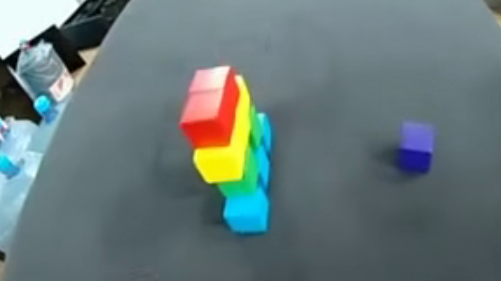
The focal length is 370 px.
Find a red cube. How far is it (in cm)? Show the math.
Pixel: (206, 123)
Opposite edges: (209, 89), (209, 145)
Size in the image = 145 - 89 = 56 px
Physical size ≈ 4.1 cm
Depth = focal length · physical size / size in the image = 370 · 4.1 / 56 = 27.1 cm
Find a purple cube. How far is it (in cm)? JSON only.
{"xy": [416, 149], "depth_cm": 30.9}
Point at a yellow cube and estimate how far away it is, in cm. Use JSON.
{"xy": [219, 163], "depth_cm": 27.2}
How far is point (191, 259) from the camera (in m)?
0.319
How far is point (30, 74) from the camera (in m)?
1.669
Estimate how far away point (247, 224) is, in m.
0.313
